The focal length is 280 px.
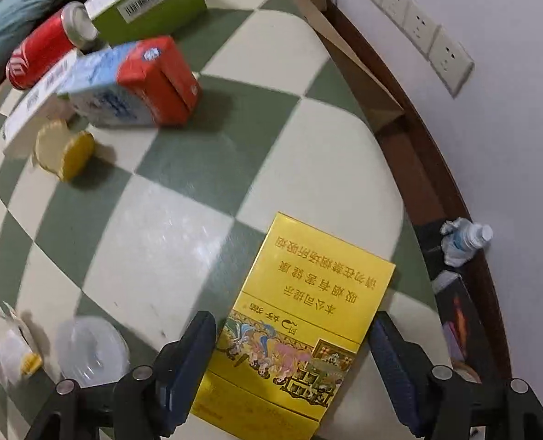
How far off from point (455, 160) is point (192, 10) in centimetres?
47.5

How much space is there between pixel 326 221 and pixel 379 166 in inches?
1.55

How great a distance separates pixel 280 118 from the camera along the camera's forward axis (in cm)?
13.9

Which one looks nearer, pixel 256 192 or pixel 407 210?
pixel 256 192

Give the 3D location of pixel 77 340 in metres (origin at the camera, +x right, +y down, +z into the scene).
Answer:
(-0.106, 0.061, 0.117)

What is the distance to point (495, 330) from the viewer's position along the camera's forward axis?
398mm

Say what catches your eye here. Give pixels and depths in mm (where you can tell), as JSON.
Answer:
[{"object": "brown paper bag", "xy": [339, 46]}, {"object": "yellow cigarette box", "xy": [293, 326], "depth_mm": 102}]

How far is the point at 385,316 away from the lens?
103 mm

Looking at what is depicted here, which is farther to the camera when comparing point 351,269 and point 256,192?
point 256,192

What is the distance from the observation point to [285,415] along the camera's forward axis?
3.67 inches

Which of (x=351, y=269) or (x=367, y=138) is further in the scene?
(x=367, y=138)

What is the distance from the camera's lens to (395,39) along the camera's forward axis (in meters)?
0.456

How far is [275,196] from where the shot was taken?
0.413 feet

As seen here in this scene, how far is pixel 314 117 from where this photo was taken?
0.138m

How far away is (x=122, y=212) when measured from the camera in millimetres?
135

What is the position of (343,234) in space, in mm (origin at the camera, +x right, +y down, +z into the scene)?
(31, 6, 119)

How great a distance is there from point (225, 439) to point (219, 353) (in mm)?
45

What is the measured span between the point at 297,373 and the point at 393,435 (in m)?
0.056
